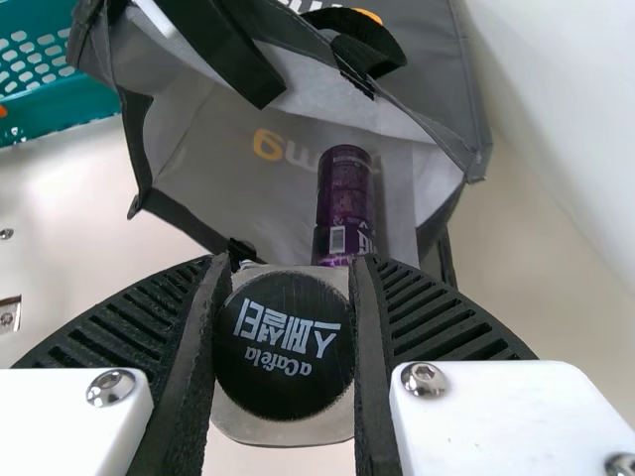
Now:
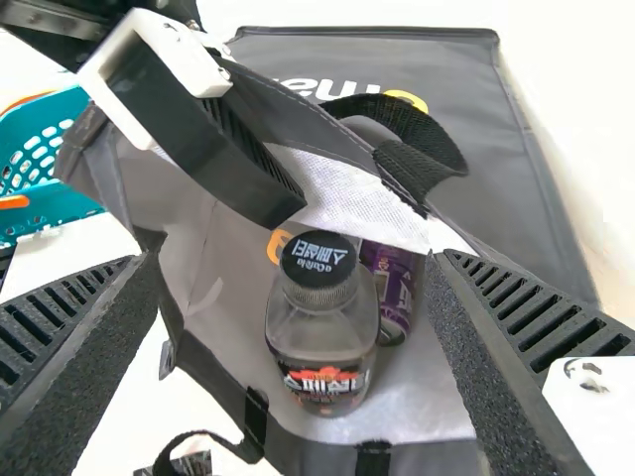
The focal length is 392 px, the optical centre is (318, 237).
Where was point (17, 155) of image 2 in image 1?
out of view
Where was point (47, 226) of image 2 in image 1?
[24, 138]
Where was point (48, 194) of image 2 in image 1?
[25, 105]
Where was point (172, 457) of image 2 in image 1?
hidden
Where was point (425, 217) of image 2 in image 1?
[373, 99]
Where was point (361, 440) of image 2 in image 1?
hidden
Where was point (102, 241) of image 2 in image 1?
[84, 151]
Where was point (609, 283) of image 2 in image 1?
[517, 172]
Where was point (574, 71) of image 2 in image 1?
out of view
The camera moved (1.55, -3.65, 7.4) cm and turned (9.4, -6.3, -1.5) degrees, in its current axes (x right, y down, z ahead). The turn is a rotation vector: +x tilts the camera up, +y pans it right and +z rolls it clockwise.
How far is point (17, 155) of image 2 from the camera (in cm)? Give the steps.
Same point in image 1: out of view, so can't triangulate
Estimated depth ≈ 60.3 cm
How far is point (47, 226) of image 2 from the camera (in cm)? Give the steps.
Same point in image 1: (24, 138)
Lens distortion: small
Without the rotation = (24, 138) rotated by (-9.4, 6.3, 1.5) degrees = (95, 202)
Shift in x = 95 − 47 = 48 px
Pixels from centre = 95 − 318 = -223 px
Depth = (focal length × move right − pixels from centre × move ahead) / shift = (392 × 1.55 − (-223) × 7.4) / 48 = (607.6 − (-1650.2)) / 48 = 2257.8 / 48 = 47.0 cm
